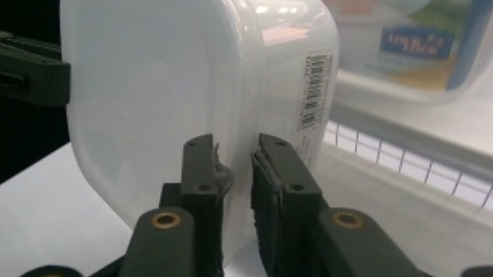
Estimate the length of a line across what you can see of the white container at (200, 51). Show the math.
Physical size ≈ 13.3 cm
Edges: (71, 73), (319, 139)
Size in the image = √((319 − 71)² + (139 − 73)²) = 257 px
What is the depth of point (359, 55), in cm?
18.7
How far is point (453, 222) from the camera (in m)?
0.320
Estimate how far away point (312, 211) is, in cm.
7.5
